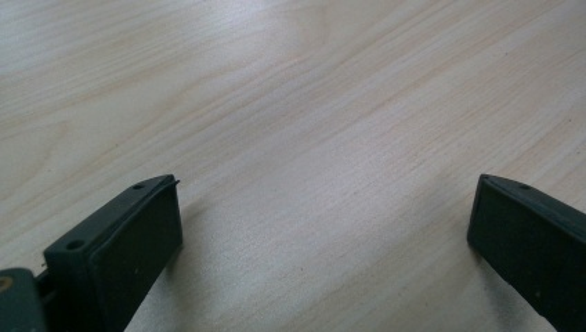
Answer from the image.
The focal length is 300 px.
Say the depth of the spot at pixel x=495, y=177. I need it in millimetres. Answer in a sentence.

That's 80 mm.

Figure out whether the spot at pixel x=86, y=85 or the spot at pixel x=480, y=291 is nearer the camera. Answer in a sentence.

I'd say the spot at pixel x=480, y=291.

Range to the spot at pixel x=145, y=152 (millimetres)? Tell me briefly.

Looks like 119 mm.

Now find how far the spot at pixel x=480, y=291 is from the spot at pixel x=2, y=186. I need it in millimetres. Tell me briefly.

Approximately 174 mm.

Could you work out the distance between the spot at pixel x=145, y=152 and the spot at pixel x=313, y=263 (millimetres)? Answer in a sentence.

I get 77 mm.

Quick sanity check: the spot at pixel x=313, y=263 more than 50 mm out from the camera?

yes

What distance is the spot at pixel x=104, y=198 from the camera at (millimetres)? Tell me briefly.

Approximately 111 mm.

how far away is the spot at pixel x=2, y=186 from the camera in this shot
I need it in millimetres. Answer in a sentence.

I'd say 113 mm.

